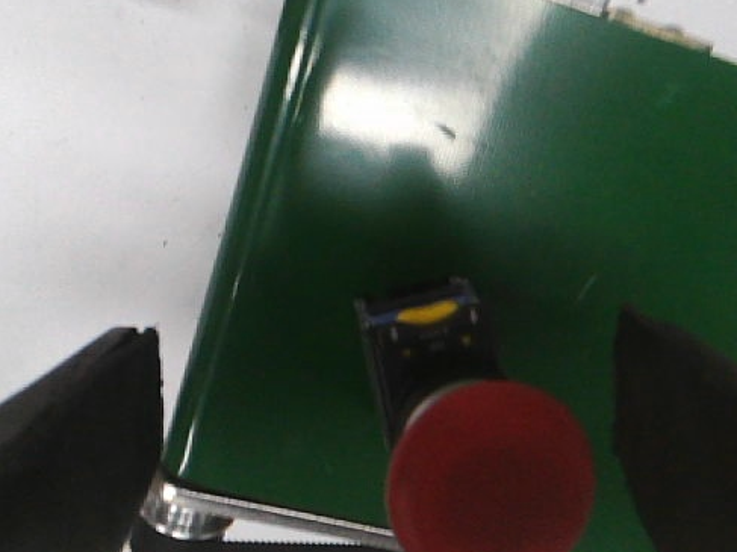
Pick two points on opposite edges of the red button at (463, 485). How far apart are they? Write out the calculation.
True size ~ 3.7 cm
Opposite edges: (388, 485), (593, 485)
Size in pixels = 593 - 388 = 205 px
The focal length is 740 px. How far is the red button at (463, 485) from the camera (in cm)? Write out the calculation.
Depth = focal length * true size / size in pixels = 740 * 3.7 / 205 = 13.4 cm
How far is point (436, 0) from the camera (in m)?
0.189
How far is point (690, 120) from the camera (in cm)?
20.3
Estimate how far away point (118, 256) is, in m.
0.259
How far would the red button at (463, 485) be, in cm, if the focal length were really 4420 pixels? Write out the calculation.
Depth = focal length * true size / size in pixels = 4420 * 3.7 / 205 = 79.8 cm
